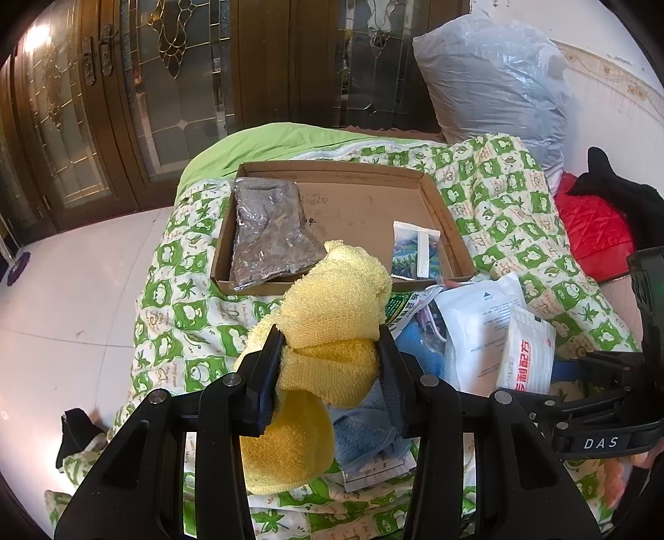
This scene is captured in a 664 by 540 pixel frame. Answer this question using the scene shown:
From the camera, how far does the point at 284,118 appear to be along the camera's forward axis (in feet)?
3.01

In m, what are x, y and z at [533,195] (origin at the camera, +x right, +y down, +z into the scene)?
(0.354, -0.134, 0.325)

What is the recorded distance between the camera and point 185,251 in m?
0.29

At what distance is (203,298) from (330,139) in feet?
1.15

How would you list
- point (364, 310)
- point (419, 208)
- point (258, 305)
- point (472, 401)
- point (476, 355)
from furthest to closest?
1. point (419, 208)
2. point (258, 305)
3. point (476, 355)
4. point (364, 310)
5. point (472, 401)

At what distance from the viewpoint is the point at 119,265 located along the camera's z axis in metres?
0.85

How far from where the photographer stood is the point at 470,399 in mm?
68

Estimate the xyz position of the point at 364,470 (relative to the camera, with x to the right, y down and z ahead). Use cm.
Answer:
(2.9, 16.0, 16.1)

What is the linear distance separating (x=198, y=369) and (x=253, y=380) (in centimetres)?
15.8

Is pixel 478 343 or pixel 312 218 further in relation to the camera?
pixel 312 218

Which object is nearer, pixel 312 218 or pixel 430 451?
pixel 430 451

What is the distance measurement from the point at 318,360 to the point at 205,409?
46 millimetres

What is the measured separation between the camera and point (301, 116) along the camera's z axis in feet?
3.04

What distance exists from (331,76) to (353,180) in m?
0.77

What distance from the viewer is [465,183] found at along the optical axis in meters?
0.39

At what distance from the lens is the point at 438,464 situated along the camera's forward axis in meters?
0.04

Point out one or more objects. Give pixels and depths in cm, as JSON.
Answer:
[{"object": "yellow towel", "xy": [332, 316], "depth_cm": 10.0}, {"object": "box", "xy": [437, 201], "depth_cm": 35.2}]

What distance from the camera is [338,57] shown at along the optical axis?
745 millimetres
